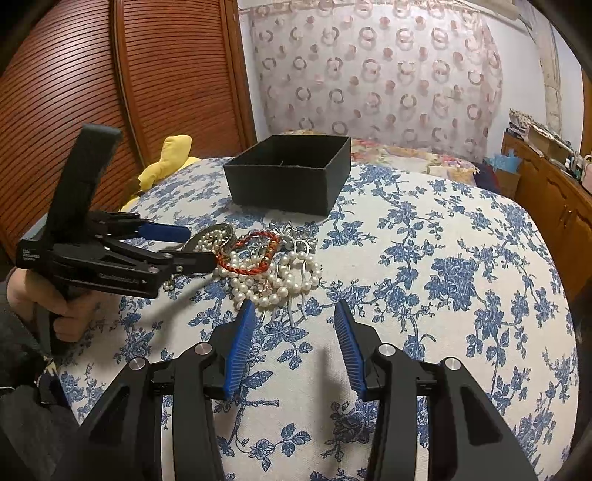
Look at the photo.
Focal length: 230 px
By my estimate, point x=130, y=118 is 61.6cm from the camera.
From point x=416, y=315 to point x=369, y=211 it is 13.5cm.
In camera coordinates, point x=210, y=308 has a depth of 17.2cm.
